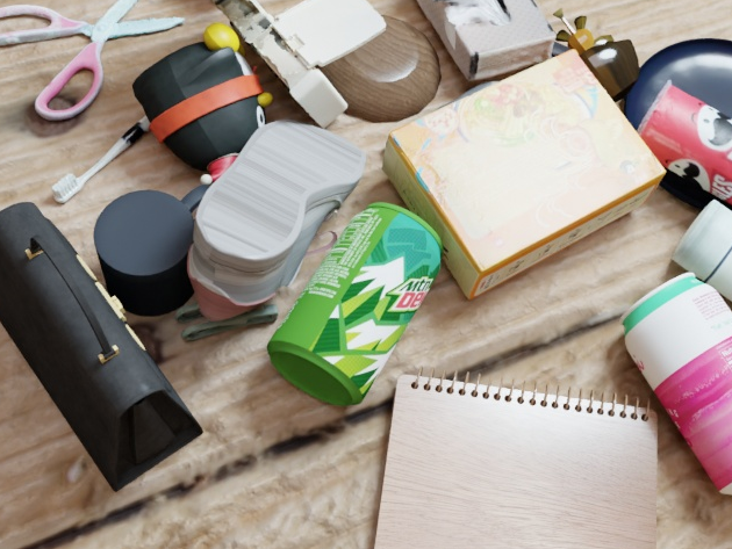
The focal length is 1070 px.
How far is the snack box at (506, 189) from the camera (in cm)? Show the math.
Opposite edges: (421, 218), (620, 109)
True span ≈ 19.6 cm
Apparent span = sqrt((620 - 421)^2 + (218 - 109)^2) = 227 px
Distance = focal length * true span / apparent span = 1070 * 19.6 / 227 = 92.4 cm
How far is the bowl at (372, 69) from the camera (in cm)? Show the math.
Opposite edges: (344, 112), (430, 43)
True span ≈ 10.1 cm
Apparent span = sqrt((430 - 344)^2 + (112 - 43)^2) = 110 px
Distance = focal length * true span / apparent span = 1070 * 10.1 / 110 = 98.2 cm
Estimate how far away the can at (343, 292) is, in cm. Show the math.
Opposite edges: (416, 215), (300, 390)
True span ≈ 16.3 cm
Apparent span = sqrt((416 - 300)^2 + (390 - 215)^2) = 210 px
Distance = focal length * true span / apparent span = 1070 * 16.3 / 210 = 83.1 cm
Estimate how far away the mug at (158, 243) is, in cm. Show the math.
Opposite edges: (150, 190), (150, 317)
True span ≈ 9.8 cm
Apparent span = 317 - 190 = 127 px
Distance = focal length * true span / apparent span = 1070 * 9.8 / 127 = 82.6 cm
